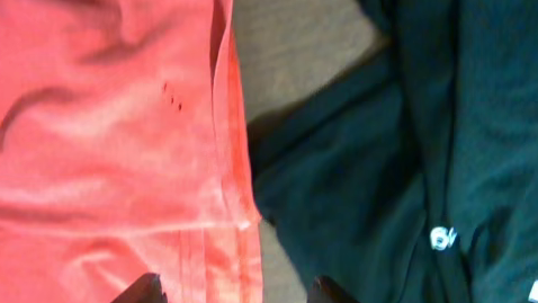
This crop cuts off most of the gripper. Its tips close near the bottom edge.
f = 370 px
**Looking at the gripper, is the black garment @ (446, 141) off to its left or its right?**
Right.

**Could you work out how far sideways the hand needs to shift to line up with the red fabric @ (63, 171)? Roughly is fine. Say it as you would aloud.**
Left: ten centimetres.

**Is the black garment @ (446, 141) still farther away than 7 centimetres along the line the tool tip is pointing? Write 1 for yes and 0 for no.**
1

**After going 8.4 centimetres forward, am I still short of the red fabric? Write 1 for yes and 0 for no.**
1

